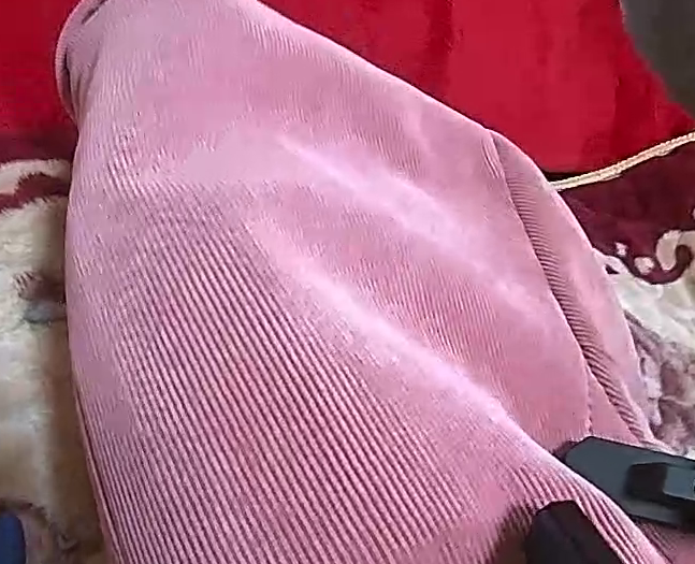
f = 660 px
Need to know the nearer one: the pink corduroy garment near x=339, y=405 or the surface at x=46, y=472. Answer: pink corduroy garment near x=339, y=405
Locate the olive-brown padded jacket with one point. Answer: not in this picture
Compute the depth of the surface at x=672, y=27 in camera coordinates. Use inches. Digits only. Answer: 33.5
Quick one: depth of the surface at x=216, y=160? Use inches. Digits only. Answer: 6.8
